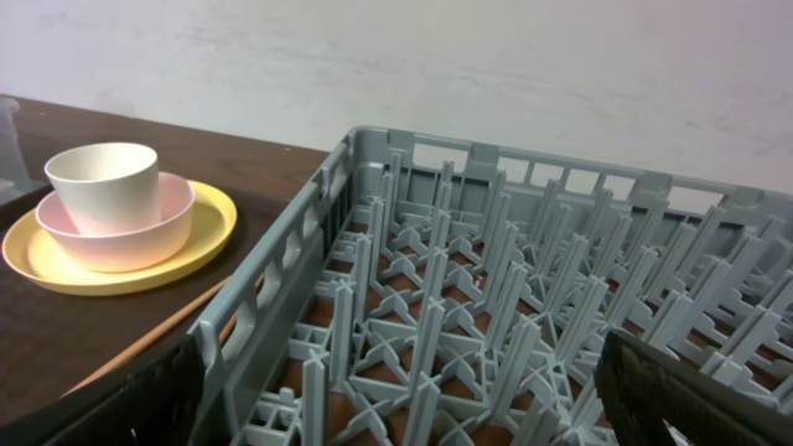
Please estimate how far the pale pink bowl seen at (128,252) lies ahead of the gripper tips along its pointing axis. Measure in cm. Roughly 21.1 centimeters
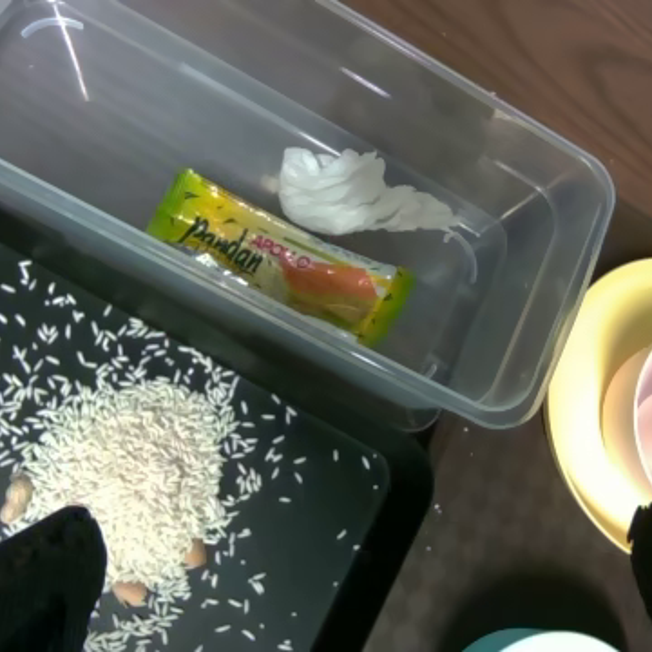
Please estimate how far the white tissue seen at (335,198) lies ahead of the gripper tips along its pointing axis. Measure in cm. Roughly 23.1 centimeters
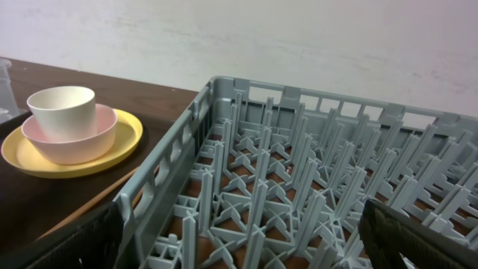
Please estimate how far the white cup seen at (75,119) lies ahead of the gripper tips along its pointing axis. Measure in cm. Roughly 21.7 centimeters
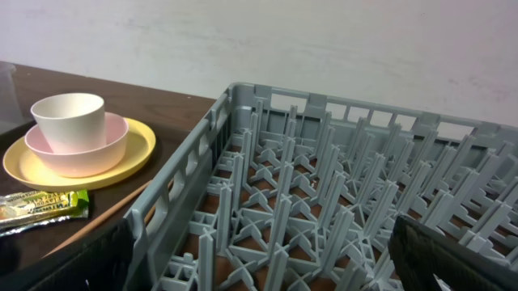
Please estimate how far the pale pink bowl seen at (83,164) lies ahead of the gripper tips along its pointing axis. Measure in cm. Roughly 21.1 centimeters
